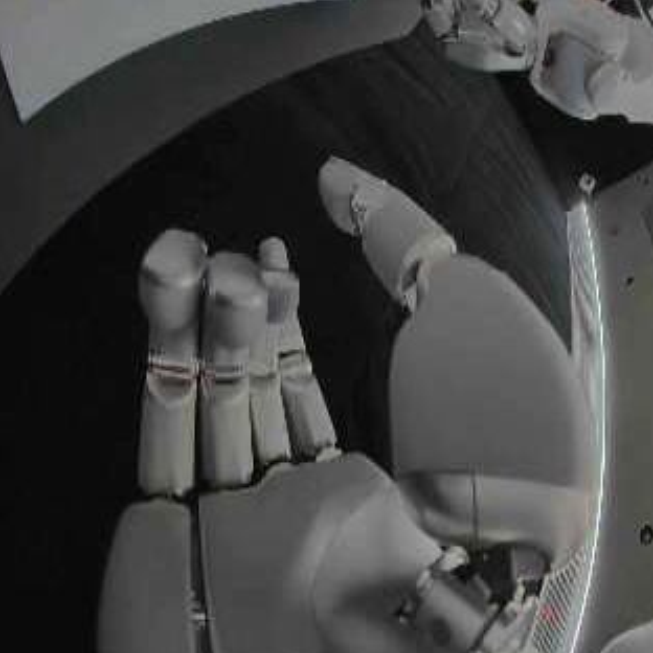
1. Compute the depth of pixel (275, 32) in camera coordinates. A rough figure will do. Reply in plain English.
Relative to the camera, pixel (275, 32) sits at a depth of 0.25 m.
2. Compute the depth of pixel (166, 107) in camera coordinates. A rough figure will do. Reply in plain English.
Relative to the camera, pixel (166, 107) sits at a depth of 0.22 m.
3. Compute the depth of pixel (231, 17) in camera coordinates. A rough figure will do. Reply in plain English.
Relative to the camera, pixel (231, 17) sits at a depth of 0.19 m.
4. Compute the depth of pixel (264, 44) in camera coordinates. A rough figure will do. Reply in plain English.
Relative to the camera, pixel (264, 44) sits at a depth of 0.26 m.
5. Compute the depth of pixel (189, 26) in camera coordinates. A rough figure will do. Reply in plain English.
Relative to the camera, pixel (189, 26) sits at a depth of 0.15 m.
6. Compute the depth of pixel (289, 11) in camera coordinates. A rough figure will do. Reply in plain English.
Relative to the camera, pixel (289, 11) sits at a depth of 0.24 m.
